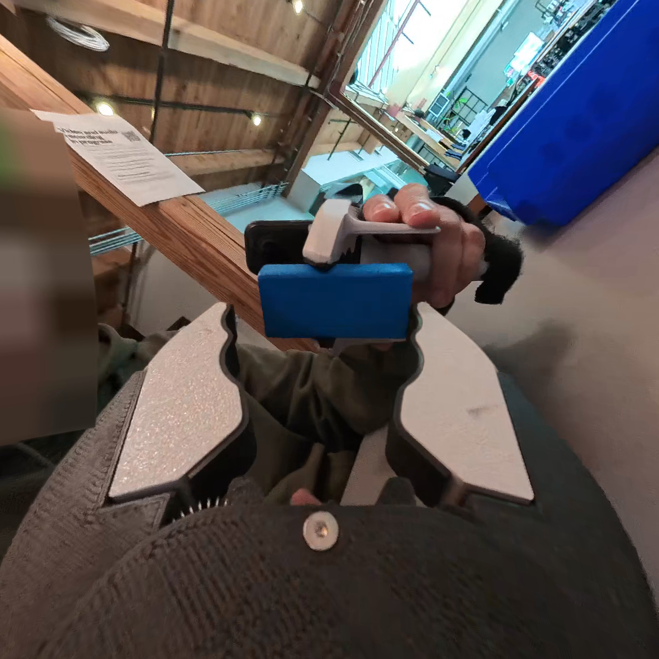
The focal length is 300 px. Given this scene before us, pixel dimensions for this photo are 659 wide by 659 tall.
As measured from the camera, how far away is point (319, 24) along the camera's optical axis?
395.4 cm

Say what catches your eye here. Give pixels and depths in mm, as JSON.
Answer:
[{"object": "blue bin", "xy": [584, 117], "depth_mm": 270}, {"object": "wooden beam", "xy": [180, 226], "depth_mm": 928}]

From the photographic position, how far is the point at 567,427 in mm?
163

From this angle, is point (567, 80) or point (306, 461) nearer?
point (567, 80)

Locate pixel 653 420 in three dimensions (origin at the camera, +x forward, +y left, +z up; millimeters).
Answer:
(133, -137, -38)

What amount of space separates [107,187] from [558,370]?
1.259 m

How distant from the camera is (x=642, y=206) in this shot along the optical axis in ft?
0.776

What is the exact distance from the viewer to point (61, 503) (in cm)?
5.6

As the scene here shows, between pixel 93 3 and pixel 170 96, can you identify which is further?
pixel 170 96

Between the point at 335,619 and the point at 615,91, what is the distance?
1.325 feet

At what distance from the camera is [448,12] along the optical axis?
15.318ft

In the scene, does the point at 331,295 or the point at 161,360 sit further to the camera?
the point at 331,295

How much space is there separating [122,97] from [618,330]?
369.8 cm

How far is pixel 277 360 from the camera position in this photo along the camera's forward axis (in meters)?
0.453

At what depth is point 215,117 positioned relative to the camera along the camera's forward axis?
3638 mm

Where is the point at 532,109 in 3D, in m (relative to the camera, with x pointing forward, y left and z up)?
(0.427, -0.287, 0.314)

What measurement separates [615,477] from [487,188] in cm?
46.5

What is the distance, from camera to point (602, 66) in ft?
0.820
